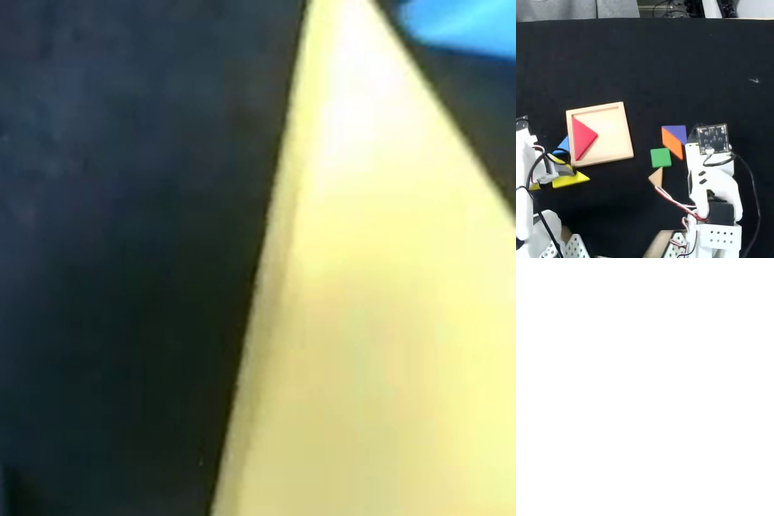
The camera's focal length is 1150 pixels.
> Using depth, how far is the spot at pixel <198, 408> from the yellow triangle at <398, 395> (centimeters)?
1.9 centimeters
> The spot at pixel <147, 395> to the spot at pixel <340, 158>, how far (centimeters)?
3.0 centimeters
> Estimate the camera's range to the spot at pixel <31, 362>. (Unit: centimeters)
11.0 centimeters
